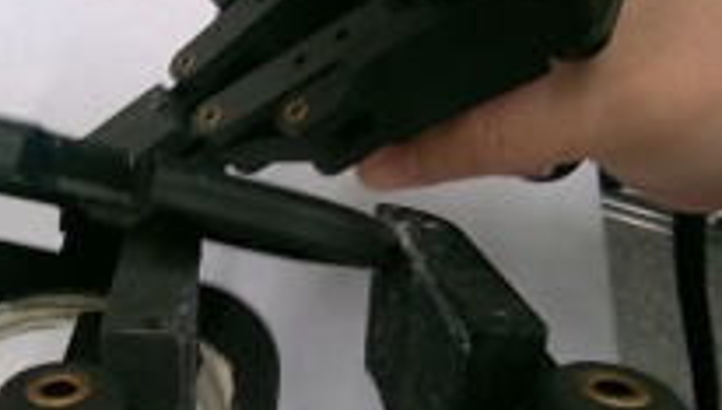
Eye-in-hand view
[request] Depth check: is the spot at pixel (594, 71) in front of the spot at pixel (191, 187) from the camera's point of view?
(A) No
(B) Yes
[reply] A
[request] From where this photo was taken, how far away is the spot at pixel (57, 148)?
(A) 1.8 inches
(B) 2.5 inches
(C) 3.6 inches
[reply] C
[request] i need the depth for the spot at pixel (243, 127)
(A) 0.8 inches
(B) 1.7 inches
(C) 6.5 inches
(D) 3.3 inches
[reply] C
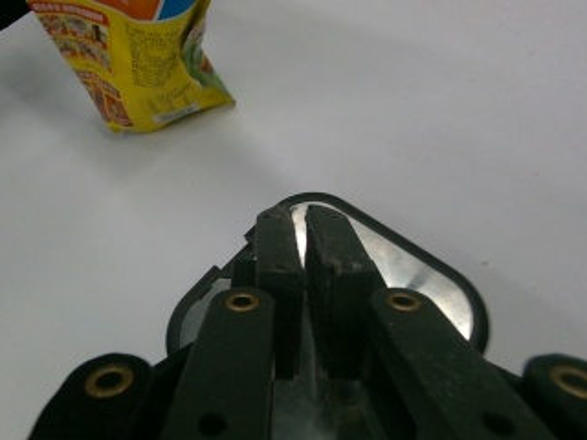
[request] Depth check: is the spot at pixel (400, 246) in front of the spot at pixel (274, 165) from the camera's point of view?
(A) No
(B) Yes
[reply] B
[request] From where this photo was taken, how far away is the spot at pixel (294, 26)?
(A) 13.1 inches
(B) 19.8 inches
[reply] A
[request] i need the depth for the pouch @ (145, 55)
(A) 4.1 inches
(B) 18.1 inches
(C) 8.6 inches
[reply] C
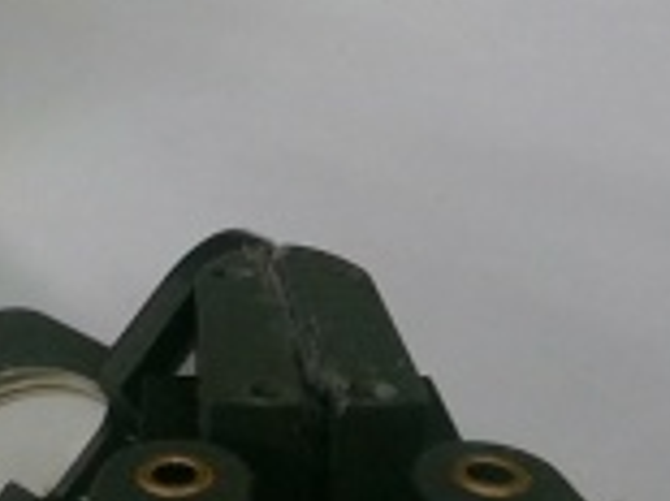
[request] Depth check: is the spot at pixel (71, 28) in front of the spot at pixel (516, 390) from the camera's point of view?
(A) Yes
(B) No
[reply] B
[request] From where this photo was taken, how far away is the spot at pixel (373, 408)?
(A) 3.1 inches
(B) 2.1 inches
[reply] A
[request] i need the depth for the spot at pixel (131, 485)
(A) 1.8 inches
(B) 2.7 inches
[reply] B
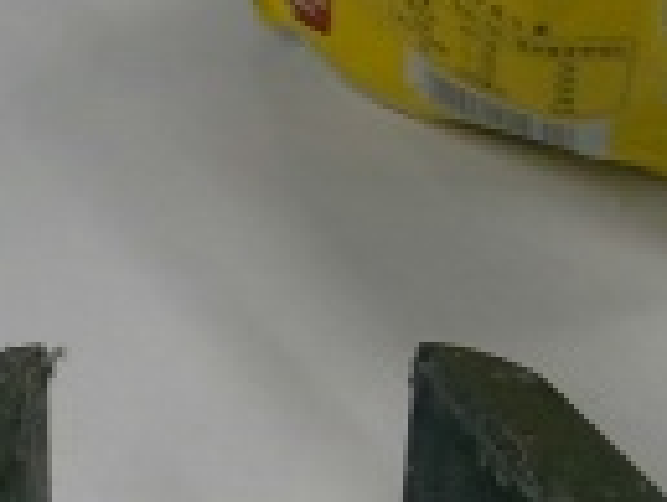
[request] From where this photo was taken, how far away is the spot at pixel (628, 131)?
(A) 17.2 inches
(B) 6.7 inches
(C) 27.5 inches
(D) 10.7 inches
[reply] B
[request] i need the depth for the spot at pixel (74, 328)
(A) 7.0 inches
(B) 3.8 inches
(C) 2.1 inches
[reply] A
